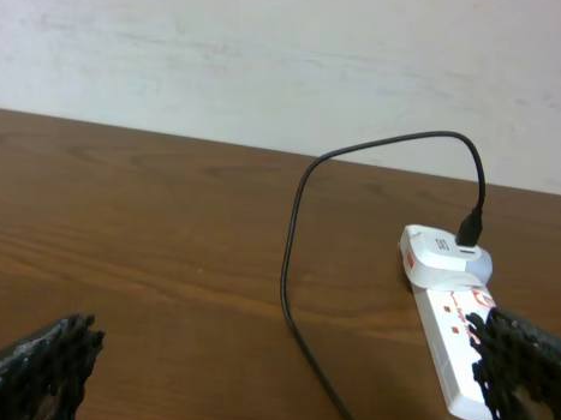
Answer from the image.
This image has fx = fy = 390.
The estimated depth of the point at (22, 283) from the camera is 32 cm.
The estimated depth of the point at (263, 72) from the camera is 56 cm.
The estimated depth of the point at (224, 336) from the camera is 29 cm.
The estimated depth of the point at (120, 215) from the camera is 42 cm.
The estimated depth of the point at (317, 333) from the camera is 31 cm.
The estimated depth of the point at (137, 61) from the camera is 57 cm.
